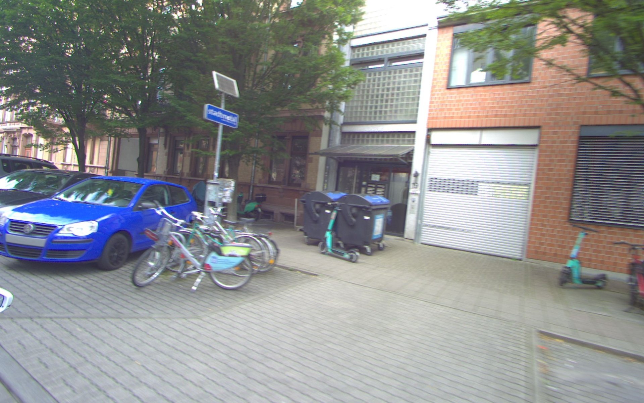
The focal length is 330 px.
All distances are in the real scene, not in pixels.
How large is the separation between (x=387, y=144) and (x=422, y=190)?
2157 millimetres

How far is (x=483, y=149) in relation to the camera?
10329 millimetres

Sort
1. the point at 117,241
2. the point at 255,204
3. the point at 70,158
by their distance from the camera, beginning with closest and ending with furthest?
the point at 117,241 → the point at 255,204 → the point at 70,158

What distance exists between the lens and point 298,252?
8.09 meters

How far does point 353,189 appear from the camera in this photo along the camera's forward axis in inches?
574

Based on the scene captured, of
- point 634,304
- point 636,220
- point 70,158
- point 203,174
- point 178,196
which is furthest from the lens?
point 70,158

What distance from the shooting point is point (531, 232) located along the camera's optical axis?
9.41m

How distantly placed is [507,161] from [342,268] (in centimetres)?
663

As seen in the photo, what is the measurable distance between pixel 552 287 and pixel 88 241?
835cm

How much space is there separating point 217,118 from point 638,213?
34.0ft

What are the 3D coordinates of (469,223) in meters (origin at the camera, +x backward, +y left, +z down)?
(-10.44, -4.60, 0.38)

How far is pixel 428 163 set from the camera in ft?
36.6

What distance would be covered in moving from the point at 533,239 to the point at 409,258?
12.9 ft

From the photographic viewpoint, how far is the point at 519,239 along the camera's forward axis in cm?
973

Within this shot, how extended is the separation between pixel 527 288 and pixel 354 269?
11.0 ft

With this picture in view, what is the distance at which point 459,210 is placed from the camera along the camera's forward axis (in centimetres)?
1062

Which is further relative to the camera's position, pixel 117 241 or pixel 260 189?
pixel 260 189

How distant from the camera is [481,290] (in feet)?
19.7

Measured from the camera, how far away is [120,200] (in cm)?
693

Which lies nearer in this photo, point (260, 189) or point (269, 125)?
point (269, 125)

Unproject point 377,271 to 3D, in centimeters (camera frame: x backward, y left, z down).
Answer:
(-677, -111, 120)

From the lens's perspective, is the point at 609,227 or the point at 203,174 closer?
the point at 609,227

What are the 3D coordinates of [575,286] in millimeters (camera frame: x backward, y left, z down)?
(-6664, -5075, 1477)
